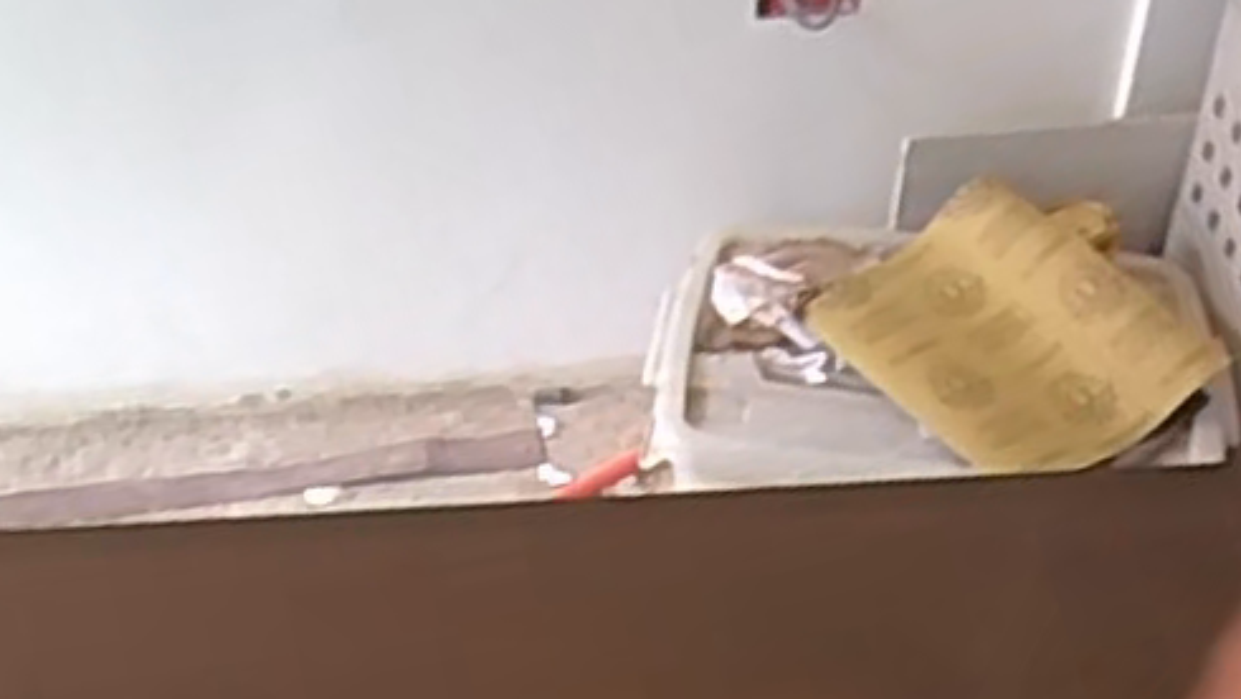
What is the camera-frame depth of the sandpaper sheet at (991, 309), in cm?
134.2
